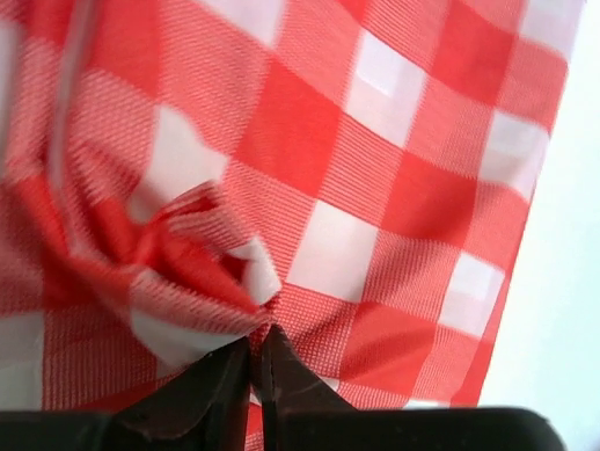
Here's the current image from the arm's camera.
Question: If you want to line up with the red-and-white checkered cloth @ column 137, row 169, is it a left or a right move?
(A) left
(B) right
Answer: A

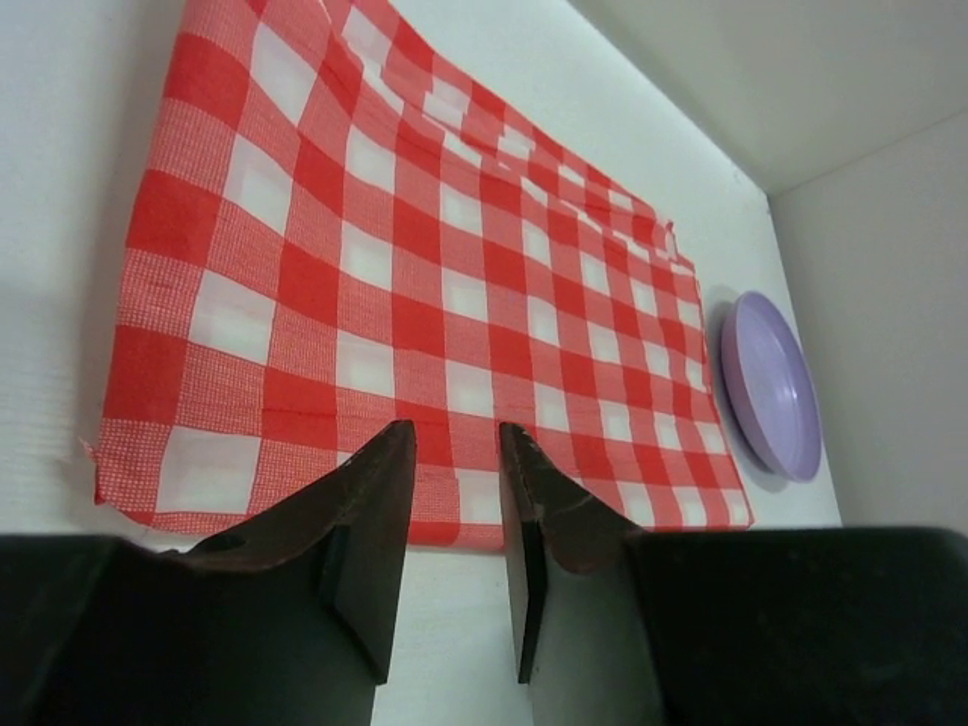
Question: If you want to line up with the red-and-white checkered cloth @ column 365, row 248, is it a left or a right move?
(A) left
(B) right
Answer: A

